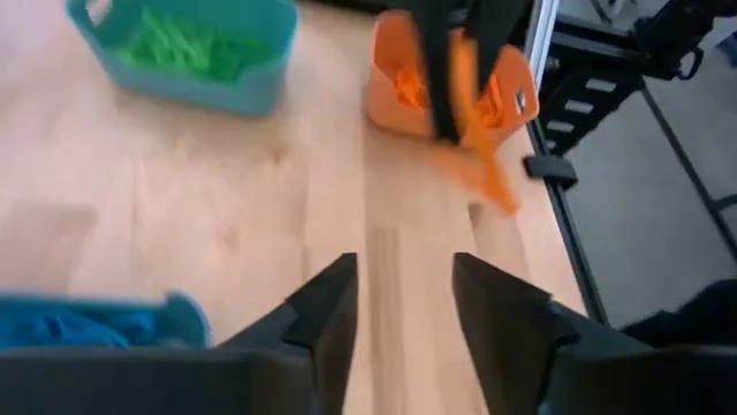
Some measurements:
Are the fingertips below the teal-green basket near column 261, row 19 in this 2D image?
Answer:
yes
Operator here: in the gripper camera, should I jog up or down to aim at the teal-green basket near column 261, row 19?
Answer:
up
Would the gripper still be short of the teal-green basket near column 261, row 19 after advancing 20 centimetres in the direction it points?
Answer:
yes
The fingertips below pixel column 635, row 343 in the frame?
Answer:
no
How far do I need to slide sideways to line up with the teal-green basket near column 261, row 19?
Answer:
11.0 centimetres to the left
